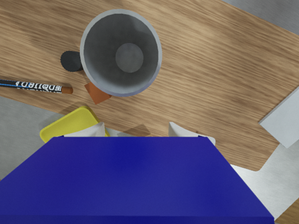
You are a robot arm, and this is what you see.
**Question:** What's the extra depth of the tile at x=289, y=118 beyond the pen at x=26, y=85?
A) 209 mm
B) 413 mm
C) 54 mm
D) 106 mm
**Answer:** C

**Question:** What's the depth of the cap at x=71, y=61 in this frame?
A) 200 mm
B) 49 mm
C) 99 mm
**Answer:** A

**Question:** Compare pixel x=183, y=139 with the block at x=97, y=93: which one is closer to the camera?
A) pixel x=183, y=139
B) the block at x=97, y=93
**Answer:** A

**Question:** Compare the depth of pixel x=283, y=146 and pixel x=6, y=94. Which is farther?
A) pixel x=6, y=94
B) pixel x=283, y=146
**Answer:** B

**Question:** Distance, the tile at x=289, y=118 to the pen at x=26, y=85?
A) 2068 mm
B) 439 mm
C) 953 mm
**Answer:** B

